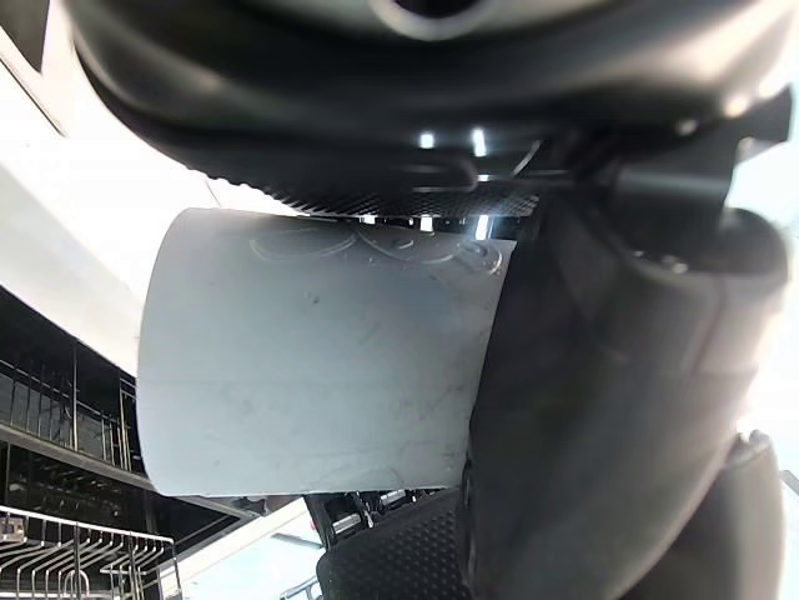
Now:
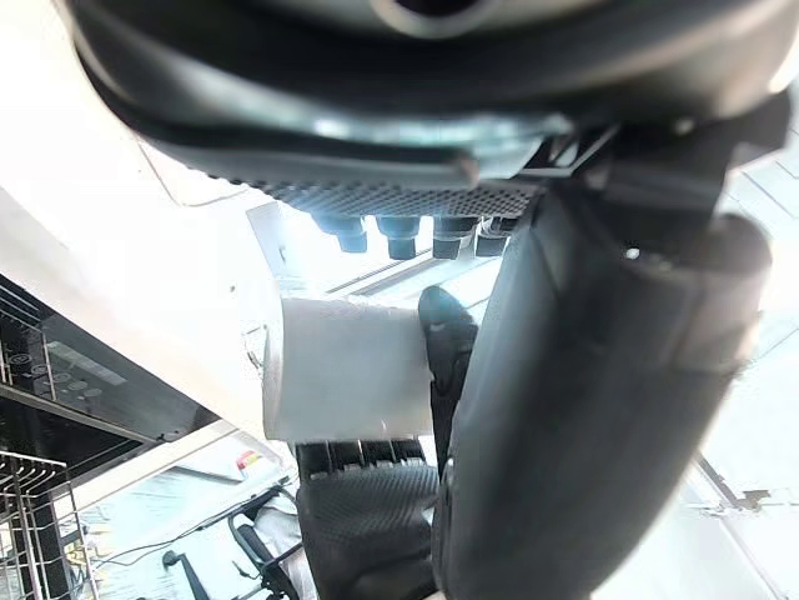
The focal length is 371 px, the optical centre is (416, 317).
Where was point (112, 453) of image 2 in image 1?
[213, 528]
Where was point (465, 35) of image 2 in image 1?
on the gripper
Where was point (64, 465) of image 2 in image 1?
[171, 541]
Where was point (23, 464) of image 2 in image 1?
[137, 542]
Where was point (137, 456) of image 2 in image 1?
[235, 531]
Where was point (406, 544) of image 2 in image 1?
out of view
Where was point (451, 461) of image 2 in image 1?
on the gripper
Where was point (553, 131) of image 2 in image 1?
on the gripper
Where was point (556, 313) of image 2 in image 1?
on the gripper
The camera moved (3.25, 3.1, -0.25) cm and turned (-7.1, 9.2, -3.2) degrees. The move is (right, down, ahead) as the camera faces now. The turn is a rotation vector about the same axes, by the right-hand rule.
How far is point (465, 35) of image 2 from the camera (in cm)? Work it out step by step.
In image 1: it moves with the camera, so can't triangulate
Estimated depth ≈ 3.9 cm
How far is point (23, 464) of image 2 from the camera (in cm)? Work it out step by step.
In image 1: (137, 542)
Lens distortion: too large to triangulate
Estimated depth ≈ 44.3 cm
